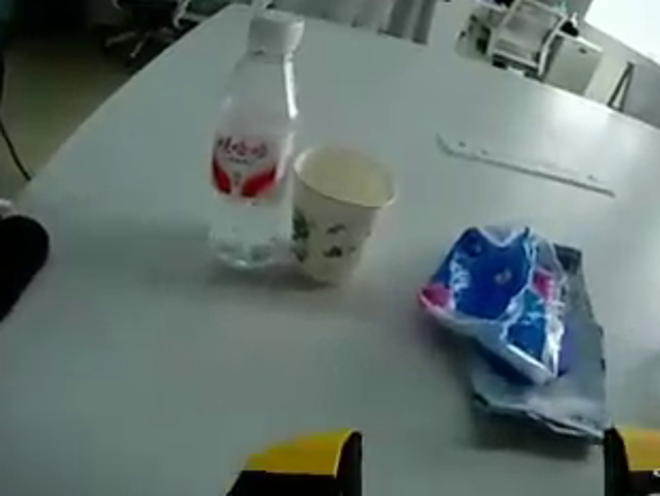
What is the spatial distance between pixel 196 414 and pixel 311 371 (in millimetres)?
78

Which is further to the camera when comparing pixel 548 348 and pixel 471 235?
pixel 471 235

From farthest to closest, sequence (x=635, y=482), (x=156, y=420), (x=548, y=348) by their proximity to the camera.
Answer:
1. (x=548, y=348)
2. (x=156, y=420)
3. (x=635, y=482)

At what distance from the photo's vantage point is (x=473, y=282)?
1.078 feet

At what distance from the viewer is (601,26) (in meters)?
3.256

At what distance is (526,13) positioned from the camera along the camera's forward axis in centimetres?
274.8

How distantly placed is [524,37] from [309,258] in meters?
3.302

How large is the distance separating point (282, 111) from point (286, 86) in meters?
0.015

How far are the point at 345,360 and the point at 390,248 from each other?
12.9cm

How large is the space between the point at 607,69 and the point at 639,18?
568mm

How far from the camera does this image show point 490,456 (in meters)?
0.239

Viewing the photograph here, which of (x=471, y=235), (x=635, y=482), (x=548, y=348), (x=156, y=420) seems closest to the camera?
(x=635, y=482)

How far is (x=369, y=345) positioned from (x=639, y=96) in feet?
5.179

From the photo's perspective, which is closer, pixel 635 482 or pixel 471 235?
pixel 635 482

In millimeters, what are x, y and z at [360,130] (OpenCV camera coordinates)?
(34, -145, 549)

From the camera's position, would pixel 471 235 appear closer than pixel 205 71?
Yes

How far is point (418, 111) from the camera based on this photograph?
64.2cm

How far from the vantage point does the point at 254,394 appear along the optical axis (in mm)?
253

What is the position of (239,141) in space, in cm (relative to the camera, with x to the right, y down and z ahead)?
(-5.7, -6.2, 26.4)

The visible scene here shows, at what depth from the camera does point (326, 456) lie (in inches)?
3.87

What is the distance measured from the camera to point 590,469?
9.15 inches

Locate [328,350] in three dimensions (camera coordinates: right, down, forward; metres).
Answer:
(-0.003, 0.065, 0.289)

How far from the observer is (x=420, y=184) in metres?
0.478
